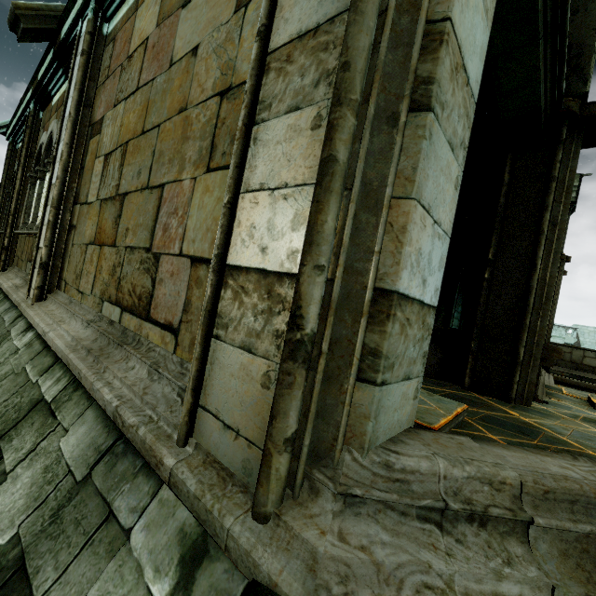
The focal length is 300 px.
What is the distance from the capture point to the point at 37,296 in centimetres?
371

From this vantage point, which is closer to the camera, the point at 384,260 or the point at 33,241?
the point at 384,260

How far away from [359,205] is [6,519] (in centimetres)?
207

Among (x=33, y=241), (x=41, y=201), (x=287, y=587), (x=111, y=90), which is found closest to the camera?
(x=287, y=587)

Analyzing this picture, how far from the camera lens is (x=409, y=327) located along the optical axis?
3.64 ft

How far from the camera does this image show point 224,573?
0.87m

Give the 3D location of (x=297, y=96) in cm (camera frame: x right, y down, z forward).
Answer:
(0, -76, 112)

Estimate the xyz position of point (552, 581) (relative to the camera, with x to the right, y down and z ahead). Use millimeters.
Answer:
(743, 828, 870)

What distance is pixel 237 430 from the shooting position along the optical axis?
1.10m

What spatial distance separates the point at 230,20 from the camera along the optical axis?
183 centimetres

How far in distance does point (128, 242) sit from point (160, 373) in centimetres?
130

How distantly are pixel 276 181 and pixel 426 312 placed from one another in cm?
80

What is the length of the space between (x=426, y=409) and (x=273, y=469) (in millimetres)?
1950

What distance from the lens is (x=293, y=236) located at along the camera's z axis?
1.04 meters

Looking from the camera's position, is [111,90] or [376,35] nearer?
[376,35]

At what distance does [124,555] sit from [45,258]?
12.9 feet

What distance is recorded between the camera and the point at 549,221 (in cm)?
389

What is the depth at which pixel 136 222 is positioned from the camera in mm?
2383

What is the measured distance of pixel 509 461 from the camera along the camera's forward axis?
113 cm

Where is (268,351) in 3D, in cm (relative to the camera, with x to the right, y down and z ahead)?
(-10, 19, 105)

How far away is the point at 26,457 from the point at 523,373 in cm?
501

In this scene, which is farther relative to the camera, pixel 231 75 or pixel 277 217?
pixel 231 75

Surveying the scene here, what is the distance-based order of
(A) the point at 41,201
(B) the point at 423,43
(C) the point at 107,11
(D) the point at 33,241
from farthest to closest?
1. (A) the point at 41,201
2. (D) the point at 33,241
3. (C) the point at 107,11
4. (B) the point at 423,43
